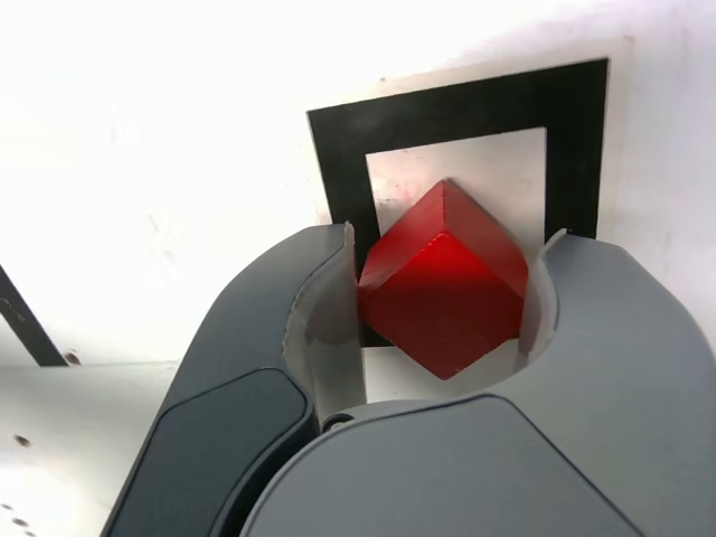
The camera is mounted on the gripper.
Q: Tell me if the red cube seen at (444, 280) is nearer to the camera than 6 cm.
A: No.
Q: Tell me if the surface at (451, 120) is nearer to the camera than 8 cm.
A: No.
Q: Tell me if the surface at (203, 267) is nearer to the camera than 14 cm.
A: No.
Q: Tell me if the surface at (595, 58) is nearer to the camera than 30 cm.
A: Yes.
Q: Tell me if the surface at (66, 154) is nearer to the camera than 9.5 cm.
A: No.
Q: Tell me if the surface at (403, 357) is nearer to the camera than 30 cm.
A: Yes.
Q: farther from camera: the surface at (655, 83) or the surface at (22, 72)? Tell me briefly.
A: The surface at (22, 72), it's more distant.
Q: Let me check the distance from the red cube seen at (444, 280) to the surface at (22, 72). Tell me briefly.
A: About 17.2 cm, straight-line.
